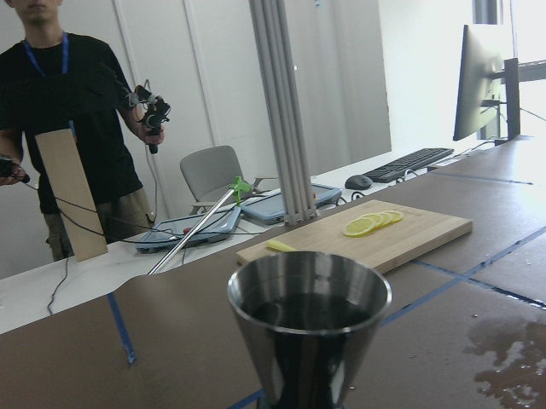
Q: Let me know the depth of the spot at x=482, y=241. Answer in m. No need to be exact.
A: About 0.60 metres.
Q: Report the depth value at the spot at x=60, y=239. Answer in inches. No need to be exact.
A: About 53 inches.
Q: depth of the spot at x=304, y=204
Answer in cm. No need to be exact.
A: About 82 centimetres.
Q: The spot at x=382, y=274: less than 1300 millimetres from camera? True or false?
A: True.
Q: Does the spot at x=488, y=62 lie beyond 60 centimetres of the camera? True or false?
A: True.
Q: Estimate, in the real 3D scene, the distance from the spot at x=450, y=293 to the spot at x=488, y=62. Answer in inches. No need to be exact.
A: About 42 inches.
